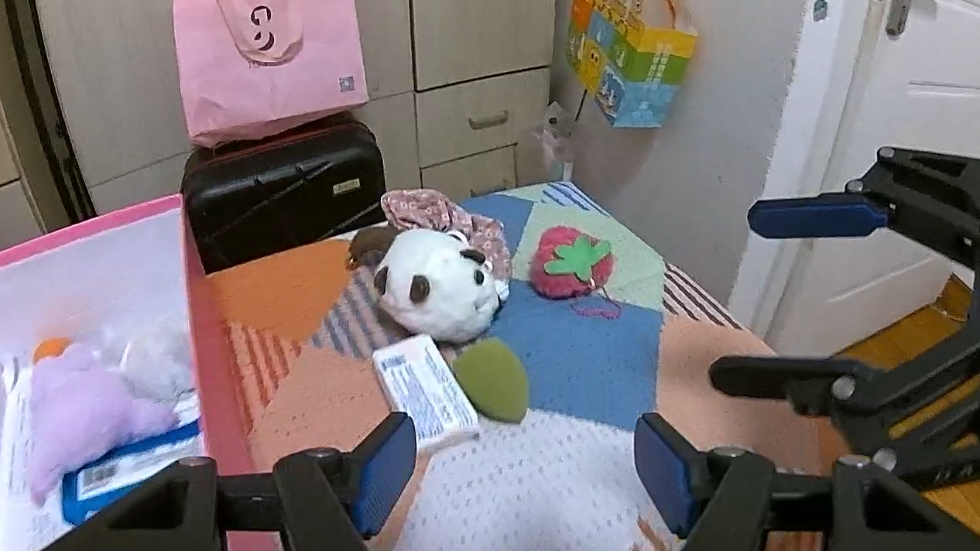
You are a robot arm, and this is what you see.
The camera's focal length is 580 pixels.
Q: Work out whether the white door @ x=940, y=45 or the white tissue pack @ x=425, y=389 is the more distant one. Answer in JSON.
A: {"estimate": "white door"}
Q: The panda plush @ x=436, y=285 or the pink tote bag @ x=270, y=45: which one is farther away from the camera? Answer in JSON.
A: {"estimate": "pink tote bag"}
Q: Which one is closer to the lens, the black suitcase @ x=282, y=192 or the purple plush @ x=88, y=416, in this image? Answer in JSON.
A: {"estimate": "purple plush"}
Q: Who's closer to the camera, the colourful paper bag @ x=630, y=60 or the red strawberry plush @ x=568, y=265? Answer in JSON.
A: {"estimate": "red strawberry plush"}
